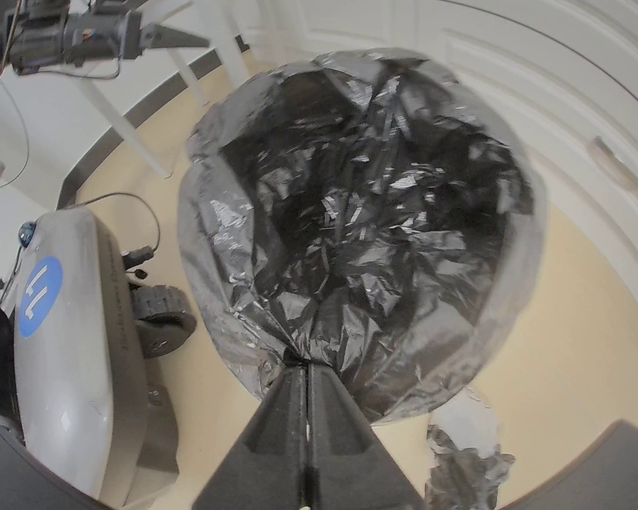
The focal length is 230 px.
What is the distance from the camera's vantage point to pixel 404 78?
0.133 m

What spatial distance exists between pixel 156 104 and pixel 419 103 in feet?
3.910

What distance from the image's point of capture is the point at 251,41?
0.662m

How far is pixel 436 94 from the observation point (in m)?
0.122

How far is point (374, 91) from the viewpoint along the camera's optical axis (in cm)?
14.2

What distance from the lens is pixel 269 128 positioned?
13.9 centimetres

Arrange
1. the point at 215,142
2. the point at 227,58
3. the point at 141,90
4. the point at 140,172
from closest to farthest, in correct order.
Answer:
1. the point at 215,142
2. the point at 227,58
3. the point at 140,172
4. the point at 141,90

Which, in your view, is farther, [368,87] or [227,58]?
[227,58]

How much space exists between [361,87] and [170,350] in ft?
1.454

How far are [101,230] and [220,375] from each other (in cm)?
28.2

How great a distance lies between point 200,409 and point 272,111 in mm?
417

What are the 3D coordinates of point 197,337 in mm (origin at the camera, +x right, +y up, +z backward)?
(-206, -144, -345)

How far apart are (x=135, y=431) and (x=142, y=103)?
1.209 meters

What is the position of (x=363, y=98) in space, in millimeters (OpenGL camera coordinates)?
(35, 115, -146)

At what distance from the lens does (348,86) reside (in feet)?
0.463

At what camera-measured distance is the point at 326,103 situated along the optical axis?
0.148 m

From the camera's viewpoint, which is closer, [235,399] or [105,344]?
[105,344]

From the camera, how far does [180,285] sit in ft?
1.317

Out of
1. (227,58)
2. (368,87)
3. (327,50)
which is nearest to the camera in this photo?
(368,87)

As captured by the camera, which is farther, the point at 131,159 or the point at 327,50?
the point at 131,159

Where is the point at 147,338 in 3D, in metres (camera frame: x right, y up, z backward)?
(-0.242, -0.121, -0.260)

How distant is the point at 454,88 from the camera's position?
0.376ft

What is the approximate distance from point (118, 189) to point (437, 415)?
3.401 ft
